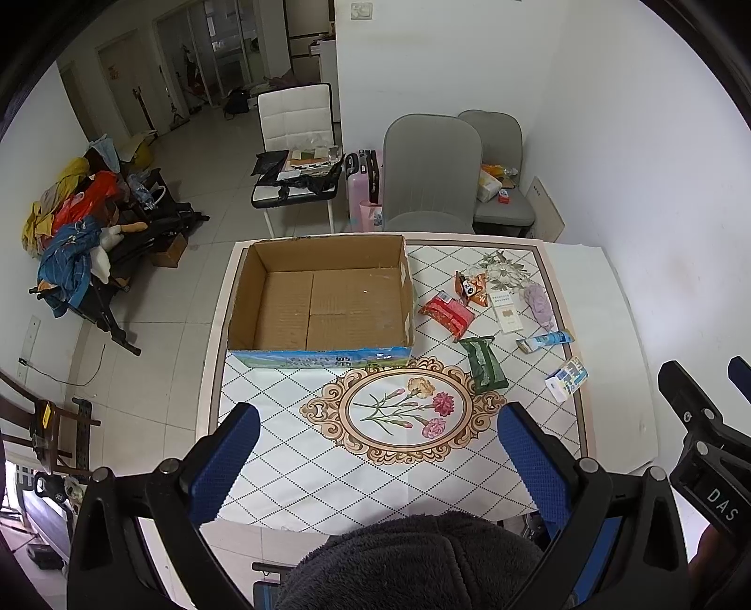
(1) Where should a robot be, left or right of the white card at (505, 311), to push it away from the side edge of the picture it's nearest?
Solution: right
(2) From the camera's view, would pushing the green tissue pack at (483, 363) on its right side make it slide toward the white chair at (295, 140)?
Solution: yes
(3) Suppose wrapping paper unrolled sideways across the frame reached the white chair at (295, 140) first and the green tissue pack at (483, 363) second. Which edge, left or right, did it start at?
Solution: left
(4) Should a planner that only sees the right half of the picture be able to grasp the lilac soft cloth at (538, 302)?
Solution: yes
